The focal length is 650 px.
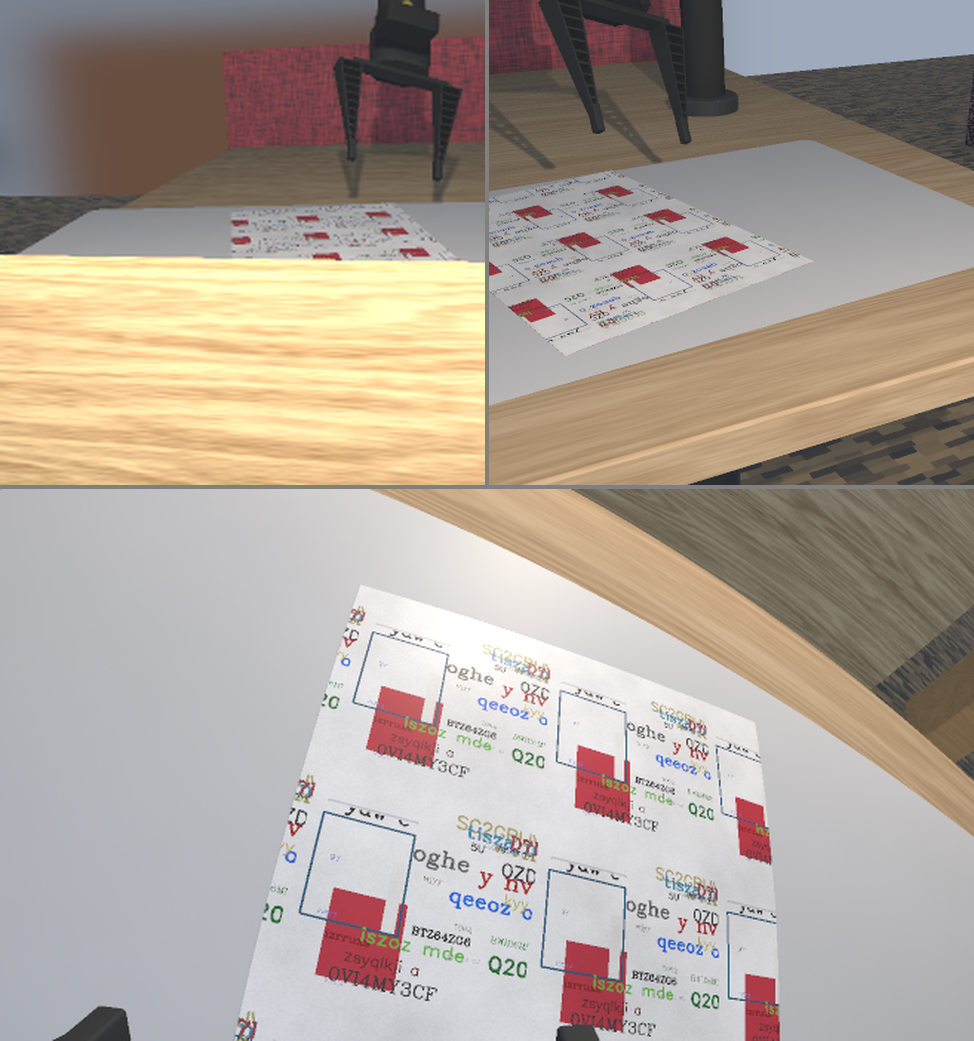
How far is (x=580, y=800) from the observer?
10.15 inches

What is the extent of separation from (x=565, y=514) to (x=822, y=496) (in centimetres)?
33.2

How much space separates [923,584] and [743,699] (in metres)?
0.389

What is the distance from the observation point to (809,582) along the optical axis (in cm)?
58.8

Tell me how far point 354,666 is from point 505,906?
11.0 cm

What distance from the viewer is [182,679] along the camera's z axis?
222 mm

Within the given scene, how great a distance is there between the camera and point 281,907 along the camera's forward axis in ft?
0.645

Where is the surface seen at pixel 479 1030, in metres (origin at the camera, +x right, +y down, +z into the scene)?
(-0.002, 0.086, 0.200)

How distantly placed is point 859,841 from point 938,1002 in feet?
0.344

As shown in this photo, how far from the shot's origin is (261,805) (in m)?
0.211

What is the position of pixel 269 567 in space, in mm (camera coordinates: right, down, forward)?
(-93, -87, 262)

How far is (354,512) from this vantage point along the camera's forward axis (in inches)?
11.63

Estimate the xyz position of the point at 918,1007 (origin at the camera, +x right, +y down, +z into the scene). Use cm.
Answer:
(23.1, 12.4, 27.5)

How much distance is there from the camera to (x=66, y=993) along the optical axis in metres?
0.159

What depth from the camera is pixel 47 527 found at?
0.763ft

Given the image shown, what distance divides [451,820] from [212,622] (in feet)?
0.406

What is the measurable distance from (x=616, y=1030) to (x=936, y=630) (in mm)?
596

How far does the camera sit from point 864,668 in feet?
2.077
